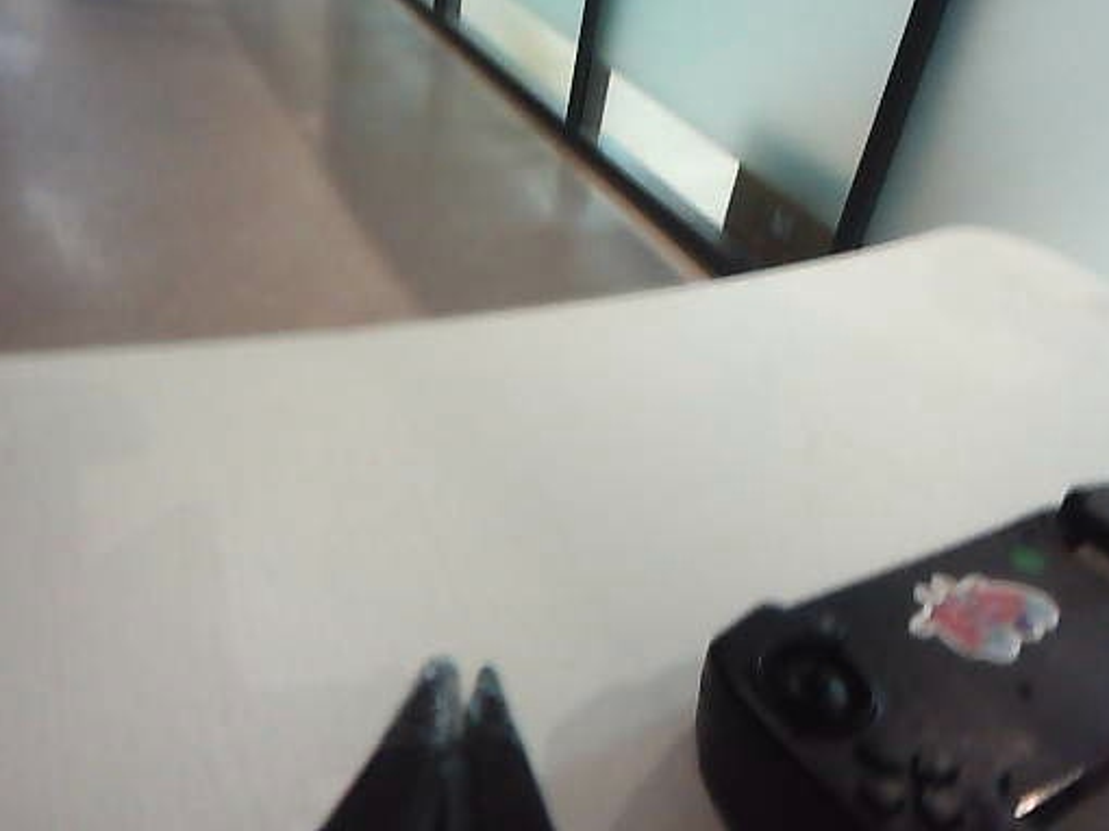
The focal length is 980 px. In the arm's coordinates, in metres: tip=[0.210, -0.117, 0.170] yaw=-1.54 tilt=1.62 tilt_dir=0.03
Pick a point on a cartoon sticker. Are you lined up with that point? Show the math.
Cartoon sticker: pixel (981, 614)
Going straight down, the gripper lands: below the image
Offset right in the image ≈ 0.152 m
Offset up in the image ≈ 0.161 m
Image right, in the arm's axes = (cos(yaw), sin(yaw)) = (cos(-1.54), sin(-1.54)) = (0.031, -1.000)
Image up, in the arm's axes = (-sin(yaw), cos(yaw)) = (1.000, 0.031)
Move = offset right · image right + offset up · image up = 0.152 · (0.031, -1.000) + 0.161 · (1.000, 0.031) = (0.166, -0.147) m
Target = tip + move = (0.210, -0.117) + (0.166, -0.147) = (0.376, -0.264) m
Distance to move = √(0.166² + (-0.147)²) = 0.222 m
Lined up (within 0.02 m)? 0.222 ≥ 0.02, so no
